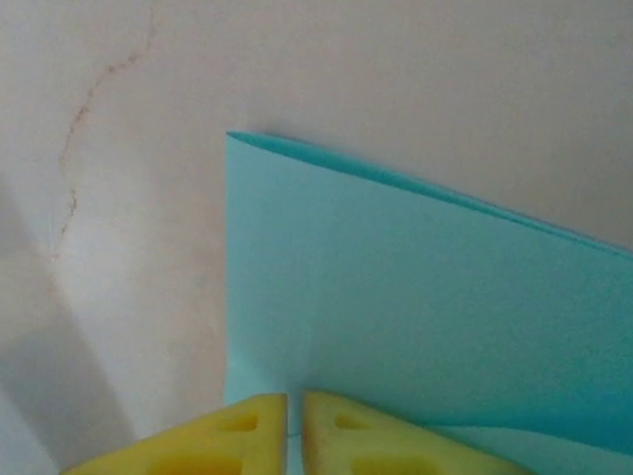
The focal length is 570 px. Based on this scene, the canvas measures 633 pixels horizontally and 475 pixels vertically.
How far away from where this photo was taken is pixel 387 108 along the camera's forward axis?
2.64 inches

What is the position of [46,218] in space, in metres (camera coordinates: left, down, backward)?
(0.060, -0.004, -0.122)

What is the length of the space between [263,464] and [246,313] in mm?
30

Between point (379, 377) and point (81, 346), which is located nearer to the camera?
point (379, 377)

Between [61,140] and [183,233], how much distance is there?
0.04 m

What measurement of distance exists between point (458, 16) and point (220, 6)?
0.03m

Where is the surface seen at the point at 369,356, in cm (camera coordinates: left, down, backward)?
(-0.7, 1.7, -8.0)

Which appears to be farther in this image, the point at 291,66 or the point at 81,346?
the point at 81,346

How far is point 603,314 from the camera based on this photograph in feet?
0.19

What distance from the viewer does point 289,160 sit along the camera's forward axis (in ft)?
0.25

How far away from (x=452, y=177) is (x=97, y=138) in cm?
6.7

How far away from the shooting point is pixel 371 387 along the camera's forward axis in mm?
82

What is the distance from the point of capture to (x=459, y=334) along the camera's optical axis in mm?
70

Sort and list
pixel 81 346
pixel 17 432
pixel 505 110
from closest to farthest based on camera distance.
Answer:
pixel 505 110, pixel 81 346, pixel 17 432

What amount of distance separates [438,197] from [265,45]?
0.099 feet

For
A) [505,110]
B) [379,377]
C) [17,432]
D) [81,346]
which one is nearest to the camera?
[505,110]

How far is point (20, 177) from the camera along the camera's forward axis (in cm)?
12.3

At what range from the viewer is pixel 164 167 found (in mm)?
94

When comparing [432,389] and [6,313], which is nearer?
[432,389]

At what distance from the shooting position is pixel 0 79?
0.11 metres

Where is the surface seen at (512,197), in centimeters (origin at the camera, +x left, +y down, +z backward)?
(-2.1, -0.4, -6.3)

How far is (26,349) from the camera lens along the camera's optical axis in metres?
0.15
